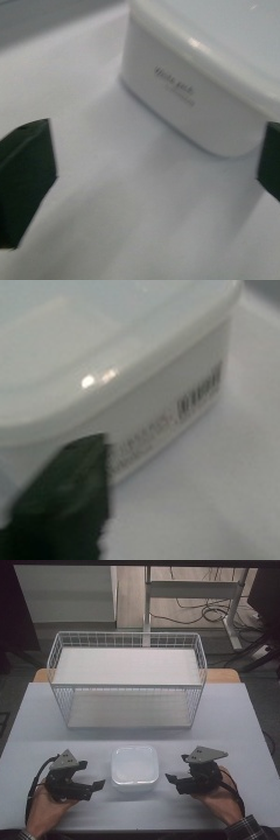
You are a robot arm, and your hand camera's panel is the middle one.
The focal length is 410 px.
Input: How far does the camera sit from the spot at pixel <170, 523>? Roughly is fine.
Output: 157 millimetres
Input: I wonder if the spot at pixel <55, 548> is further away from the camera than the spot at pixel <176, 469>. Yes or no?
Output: no
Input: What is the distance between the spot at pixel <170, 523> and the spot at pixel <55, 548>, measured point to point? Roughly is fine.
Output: 95 millimetres
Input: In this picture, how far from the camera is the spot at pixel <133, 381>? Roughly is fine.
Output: 126 millimetres
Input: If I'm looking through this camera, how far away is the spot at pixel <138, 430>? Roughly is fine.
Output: 153 millimetres
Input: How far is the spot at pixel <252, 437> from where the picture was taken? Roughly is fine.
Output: 174 millimetres
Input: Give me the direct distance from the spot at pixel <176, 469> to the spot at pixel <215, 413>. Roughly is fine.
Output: 34 millimetres
